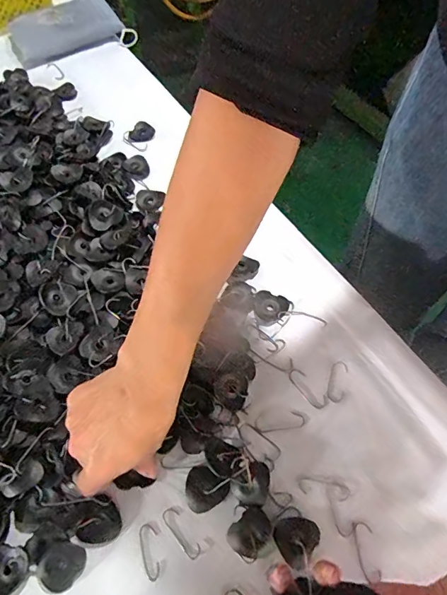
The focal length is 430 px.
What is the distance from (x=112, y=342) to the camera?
402 mm

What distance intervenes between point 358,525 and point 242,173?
292mm

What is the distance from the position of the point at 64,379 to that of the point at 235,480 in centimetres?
17.4

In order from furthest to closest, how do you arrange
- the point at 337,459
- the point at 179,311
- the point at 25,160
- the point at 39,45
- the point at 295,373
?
the point at 39,45, the point at 25,160, the point at 295,373, the point at 337,459, the point at 179,311

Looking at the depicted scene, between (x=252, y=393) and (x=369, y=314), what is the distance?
14.7 centimetres

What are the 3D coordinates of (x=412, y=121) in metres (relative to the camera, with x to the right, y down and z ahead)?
(0.191, -0.178, 0.438)

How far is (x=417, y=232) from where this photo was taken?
0.500m

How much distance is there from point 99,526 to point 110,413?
0.395 feet

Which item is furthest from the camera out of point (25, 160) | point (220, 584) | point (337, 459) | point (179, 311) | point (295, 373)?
point (25, 160)

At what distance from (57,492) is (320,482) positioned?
0.728 feet

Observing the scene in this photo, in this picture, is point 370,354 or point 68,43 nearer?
point 370,354

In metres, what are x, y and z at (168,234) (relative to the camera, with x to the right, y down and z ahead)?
(-0.036, -0.042, 0.289)

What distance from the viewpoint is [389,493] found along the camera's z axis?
0.364m

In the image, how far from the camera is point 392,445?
0.384 meters

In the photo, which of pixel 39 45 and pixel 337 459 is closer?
pixel 337 459

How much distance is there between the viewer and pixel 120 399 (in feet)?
0.986

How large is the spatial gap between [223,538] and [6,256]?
351mm

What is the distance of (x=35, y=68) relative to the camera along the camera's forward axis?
0.669 metres

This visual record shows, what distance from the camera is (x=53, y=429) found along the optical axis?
0.375m

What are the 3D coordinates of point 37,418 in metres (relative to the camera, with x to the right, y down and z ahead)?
(-0.160, 0.104, 0.374)

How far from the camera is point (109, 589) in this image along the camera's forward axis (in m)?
0.337

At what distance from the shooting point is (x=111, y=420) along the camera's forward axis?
0.301m

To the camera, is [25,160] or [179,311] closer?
[179,311]
